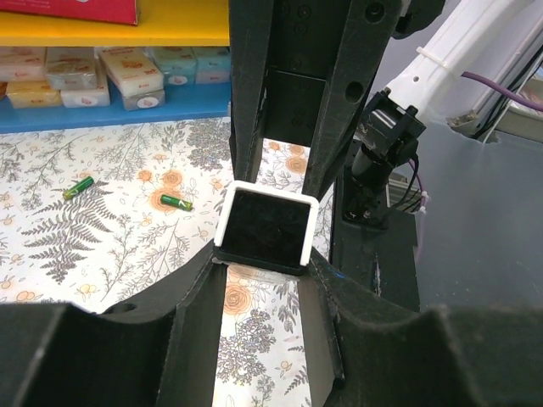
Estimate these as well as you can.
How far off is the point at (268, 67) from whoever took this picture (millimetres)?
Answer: 161 millimetres.
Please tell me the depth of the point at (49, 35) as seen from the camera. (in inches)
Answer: 16.5 inches.
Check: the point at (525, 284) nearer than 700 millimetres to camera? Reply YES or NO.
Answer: YES.
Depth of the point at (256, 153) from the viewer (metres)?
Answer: 0.166 metres.
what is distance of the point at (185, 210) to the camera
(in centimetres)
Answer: 45.4 centimetres.
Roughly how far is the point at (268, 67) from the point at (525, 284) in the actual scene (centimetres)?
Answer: 51.9 centimetres.
